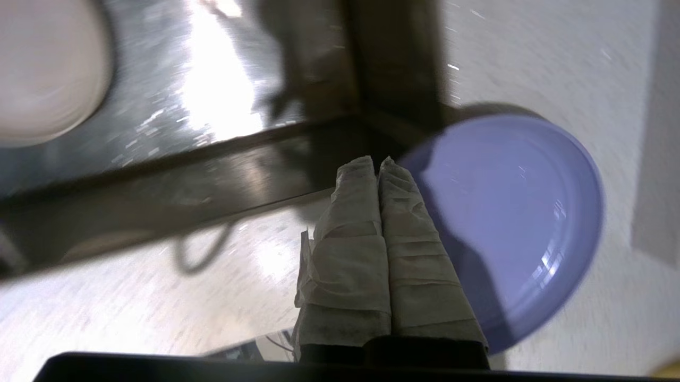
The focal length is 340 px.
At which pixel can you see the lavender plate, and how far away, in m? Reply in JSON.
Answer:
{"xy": [520, 222], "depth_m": 0.271}

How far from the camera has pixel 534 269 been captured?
0.917 ft

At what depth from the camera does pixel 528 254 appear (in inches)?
10.90

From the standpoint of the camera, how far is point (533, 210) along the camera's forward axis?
0.883 feet
